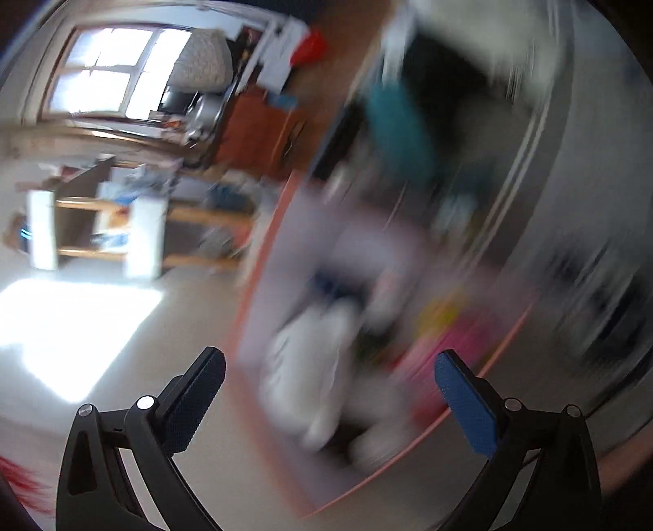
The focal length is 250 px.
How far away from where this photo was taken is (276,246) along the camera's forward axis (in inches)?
10.64

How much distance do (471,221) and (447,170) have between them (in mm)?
69

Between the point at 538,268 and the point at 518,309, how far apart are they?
0.141 ft

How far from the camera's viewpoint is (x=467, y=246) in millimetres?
228

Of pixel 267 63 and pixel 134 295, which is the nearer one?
pixel 134 295

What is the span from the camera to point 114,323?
373 millimetres

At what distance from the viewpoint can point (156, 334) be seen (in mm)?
410

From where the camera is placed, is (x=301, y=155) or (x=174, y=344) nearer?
(x=174, y=344)

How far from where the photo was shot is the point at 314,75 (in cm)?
124.6

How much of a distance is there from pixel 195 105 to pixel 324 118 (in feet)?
2.160

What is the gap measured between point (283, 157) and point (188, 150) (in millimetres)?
523

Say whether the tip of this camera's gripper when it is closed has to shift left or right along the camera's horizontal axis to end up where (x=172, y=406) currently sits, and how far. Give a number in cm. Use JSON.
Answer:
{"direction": "left", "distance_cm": 4.8}

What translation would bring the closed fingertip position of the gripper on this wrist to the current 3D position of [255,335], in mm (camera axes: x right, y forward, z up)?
(-90, 188, -43)

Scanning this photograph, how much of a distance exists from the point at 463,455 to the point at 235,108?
142.6 centimetres

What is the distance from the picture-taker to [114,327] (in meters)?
0.365

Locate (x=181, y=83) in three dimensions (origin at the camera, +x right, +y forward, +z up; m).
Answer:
(-1.047, 1.223, 1.412)

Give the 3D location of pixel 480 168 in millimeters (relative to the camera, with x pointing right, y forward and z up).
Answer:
(165, 214, 115)

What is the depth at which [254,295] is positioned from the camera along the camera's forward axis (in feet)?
0.960

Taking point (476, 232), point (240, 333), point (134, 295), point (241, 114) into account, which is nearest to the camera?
point (476, 232)

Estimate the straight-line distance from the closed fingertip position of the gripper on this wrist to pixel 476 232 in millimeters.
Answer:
194

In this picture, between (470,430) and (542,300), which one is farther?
(542,300)

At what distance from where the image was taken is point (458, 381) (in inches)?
3.17

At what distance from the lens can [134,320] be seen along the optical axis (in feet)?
1.329

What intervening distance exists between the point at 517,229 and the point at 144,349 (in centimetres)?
57.9

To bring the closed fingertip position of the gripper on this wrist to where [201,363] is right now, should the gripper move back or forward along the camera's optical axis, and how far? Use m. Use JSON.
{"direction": "back", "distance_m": 0.044}

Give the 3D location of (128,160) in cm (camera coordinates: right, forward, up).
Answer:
(-98.3, 88.5, 58.5)

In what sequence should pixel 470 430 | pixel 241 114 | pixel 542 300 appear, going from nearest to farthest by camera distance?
pixel 470 430 → pixel 542 300 → pixel 241 114
